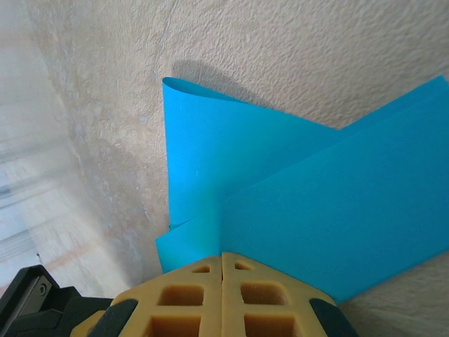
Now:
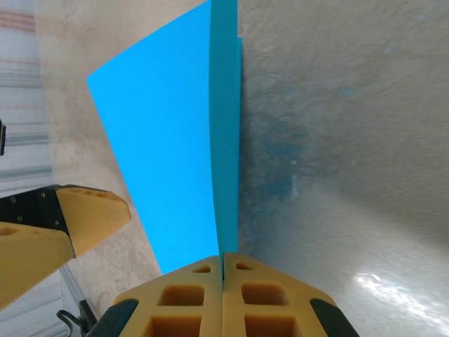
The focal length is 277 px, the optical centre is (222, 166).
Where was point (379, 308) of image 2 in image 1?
hidden
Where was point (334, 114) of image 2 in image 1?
[144, 142]
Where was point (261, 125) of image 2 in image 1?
[107, 151]
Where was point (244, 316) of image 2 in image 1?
on the gripper
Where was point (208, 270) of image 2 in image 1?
on the gripper
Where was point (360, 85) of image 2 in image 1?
[149, 113]
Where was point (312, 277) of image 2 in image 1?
hidden
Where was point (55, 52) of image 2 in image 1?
out of view
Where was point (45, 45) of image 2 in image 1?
out of view
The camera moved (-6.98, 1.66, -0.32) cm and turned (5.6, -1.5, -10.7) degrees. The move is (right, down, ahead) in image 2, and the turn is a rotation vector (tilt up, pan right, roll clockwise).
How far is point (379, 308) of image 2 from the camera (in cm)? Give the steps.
Same point in image 1: hidden, so can't triangulate
Depth by eye ≈ 10.7 cm
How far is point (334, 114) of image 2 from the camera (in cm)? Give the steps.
Same point in image 1: (144, 142)
Lens distortion: small
With the camera's turn undone = (144, 142) rotated by (-5.6, 1.5, 10.7) degrees = (155, 156)
Shift in x = 155 - 334 = -179 px
Pixels from centre = 155 - 222 = -67 px
Depth = (focal length * move right - pixels from centre * move ahead) / shift = (277 * (-6.98) - (-67) * (-0.32)) / (-179) = (-1933.46 - 21.44) / (-179) = -1954.9 / (-179) = 10.9 cm
